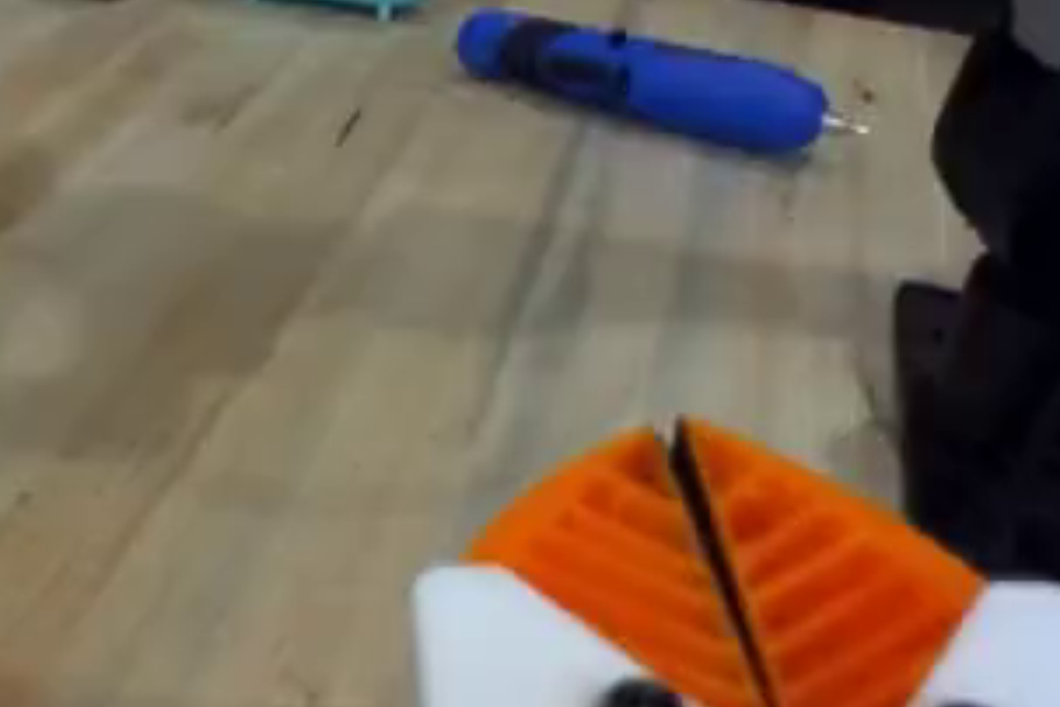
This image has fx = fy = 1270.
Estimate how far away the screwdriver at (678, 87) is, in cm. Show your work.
Physical span: about 23.4 cm
Edges: (458, 32), (859, 132)
Span in pixels = sqrt((859 - 458)^2 + (132 - 32)^2) = 413 px
Distance = focal length * physical span / span in pixels = 1270 * 23.4 / 413 = 72.0 cm
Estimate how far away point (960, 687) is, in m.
0.116
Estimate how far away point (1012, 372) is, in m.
0.433
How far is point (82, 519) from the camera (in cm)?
41.3
